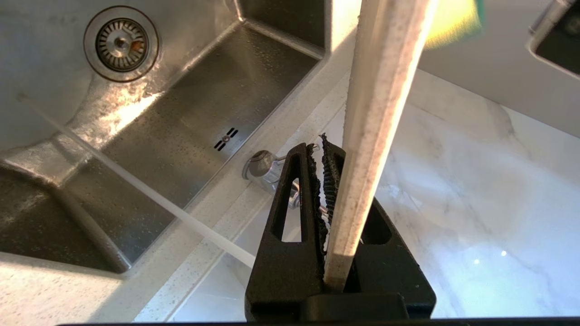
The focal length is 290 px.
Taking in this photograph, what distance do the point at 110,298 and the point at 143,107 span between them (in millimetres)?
321

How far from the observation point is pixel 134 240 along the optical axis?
445mm

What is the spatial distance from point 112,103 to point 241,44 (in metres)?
0.27

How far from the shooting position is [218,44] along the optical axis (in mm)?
607

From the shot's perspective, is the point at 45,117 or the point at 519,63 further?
the point at 519,63

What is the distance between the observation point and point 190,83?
0.56 metres

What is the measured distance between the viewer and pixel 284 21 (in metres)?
0.59

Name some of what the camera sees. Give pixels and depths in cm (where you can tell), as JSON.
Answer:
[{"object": "steel sink", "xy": [204, 113], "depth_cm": 53.9}, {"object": "water stream", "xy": [137, 183]}]

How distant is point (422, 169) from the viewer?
25.54 inches

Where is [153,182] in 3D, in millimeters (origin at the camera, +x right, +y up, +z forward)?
(-227, -30, 483)

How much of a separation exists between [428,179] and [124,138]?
613 mm

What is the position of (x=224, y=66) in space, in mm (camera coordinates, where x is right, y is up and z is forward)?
(-132, 197, 585)

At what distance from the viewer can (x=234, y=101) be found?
0.55m

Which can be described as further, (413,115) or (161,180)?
(413,115)

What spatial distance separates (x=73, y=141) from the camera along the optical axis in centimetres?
48.3

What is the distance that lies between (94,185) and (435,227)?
2.078 feet

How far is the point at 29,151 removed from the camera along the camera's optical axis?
441mm
